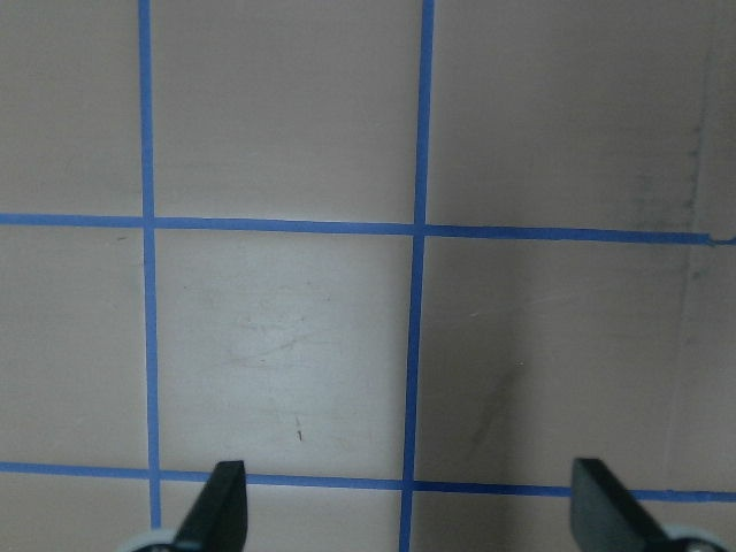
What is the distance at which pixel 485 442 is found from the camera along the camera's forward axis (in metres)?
0.496

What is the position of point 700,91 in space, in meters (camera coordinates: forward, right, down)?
(0.449, 0.278, -0.156)

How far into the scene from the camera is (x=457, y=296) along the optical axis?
47.8 cm

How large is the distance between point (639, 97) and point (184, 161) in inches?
15.62

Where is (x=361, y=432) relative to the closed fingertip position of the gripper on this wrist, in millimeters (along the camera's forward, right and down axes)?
(338, -22, 89)

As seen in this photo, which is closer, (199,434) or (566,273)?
(566,273)

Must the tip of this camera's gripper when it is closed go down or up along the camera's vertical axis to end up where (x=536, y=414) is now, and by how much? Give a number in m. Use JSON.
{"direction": "down", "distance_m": 0.070}

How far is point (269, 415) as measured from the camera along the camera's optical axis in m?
0.498

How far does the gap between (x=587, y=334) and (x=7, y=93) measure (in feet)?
1.829

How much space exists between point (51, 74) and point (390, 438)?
1.459 ft

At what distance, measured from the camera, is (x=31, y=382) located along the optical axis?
50.0cm

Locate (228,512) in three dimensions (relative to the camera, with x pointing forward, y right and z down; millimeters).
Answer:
(127, -34, 57)

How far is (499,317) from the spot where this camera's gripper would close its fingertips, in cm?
33.6

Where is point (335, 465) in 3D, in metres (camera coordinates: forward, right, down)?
(0.503, -0.036, 0.180)

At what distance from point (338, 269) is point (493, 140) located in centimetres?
17.6

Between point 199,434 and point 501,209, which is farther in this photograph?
point 199,434

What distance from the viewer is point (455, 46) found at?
45.0cm

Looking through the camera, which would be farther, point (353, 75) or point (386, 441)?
point (386, 441)

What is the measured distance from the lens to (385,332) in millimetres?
485

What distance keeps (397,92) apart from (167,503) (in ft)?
1.445

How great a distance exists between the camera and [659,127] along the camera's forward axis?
454mm

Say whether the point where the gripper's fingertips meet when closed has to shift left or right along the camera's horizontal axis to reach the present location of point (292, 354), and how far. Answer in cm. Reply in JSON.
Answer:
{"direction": "left", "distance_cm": 8.6}

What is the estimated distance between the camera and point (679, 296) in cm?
47.3

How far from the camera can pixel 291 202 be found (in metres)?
0.471

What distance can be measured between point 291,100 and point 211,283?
178mm
